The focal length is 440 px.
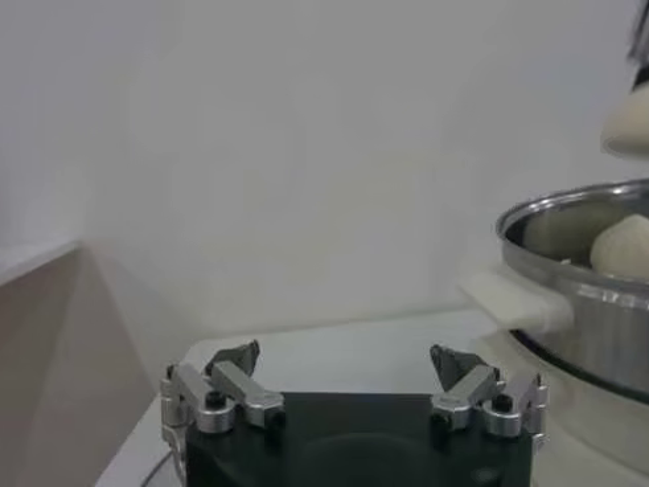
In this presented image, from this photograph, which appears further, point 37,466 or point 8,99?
point 37,466

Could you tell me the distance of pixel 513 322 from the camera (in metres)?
0.269

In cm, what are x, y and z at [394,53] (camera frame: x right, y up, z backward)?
(9.9, 26.8, -62.0)

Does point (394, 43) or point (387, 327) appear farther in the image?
point (387, 327)

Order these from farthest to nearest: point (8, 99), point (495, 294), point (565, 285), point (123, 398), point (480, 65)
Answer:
1. point (123, 398)
2. point (8, 99)
3. point (480, 65)
4. point (495, 294)
5. point (565, 285)

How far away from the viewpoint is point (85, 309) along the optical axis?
2.513 ft

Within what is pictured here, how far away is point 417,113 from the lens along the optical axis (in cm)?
63.5

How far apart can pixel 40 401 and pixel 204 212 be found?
50.8 cm

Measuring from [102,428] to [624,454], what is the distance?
0.858 metres

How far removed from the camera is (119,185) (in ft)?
2.320

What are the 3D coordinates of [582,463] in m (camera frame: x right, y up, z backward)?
(0.175, -0.149, -0.289)

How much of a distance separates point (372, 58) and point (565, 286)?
0.468m

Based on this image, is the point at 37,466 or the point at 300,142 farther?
the point at 37,466

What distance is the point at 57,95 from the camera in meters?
0.684

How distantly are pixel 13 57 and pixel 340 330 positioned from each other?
26.02 inches

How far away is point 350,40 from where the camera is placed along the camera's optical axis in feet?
2.041

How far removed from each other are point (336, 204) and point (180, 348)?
1.235 feet

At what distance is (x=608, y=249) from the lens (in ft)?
1.319

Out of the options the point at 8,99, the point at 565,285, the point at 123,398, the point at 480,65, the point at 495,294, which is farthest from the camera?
the point at 123,398

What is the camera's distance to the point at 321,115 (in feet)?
2.132

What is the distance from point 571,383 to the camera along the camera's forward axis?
27.5cm

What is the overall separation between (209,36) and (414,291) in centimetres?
49.5

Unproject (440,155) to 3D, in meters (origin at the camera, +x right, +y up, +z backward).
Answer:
(0.172, 0.130, -0.645)
